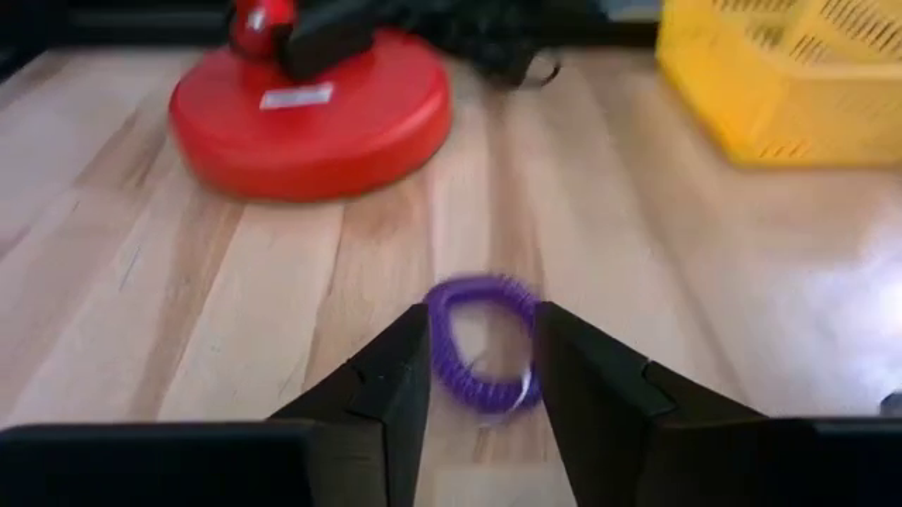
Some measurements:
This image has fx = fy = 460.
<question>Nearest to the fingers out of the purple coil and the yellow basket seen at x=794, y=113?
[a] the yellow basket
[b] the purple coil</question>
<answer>b</answer>
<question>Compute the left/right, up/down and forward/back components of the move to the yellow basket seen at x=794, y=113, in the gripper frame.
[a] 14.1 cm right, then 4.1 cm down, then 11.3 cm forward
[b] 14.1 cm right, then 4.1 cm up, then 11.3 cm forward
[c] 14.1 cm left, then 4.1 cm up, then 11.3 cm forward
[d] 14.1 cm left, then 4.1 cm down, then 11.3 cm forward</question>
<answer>b</answer>
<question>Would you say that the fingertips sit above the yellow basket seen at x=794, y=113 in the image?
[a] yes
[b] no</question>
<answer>b</answer>
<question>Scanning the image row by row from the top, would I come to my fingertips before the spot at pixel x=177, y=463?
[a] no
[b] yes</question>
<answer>b</answer>
